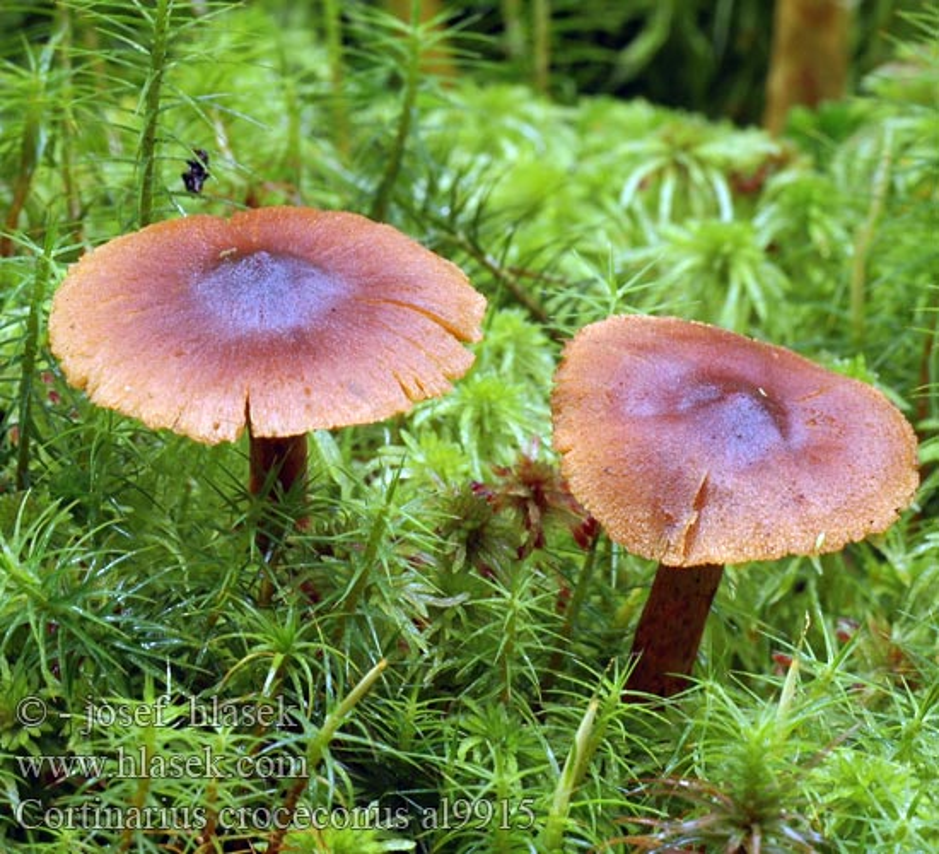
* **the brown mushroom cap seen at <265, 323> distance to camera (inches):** 6
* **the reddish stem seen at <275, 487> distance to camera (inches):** 6
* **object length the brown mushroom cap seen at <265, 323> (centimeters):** 4
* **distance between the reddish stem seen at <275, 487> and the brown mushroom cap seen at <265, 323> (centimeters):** 2
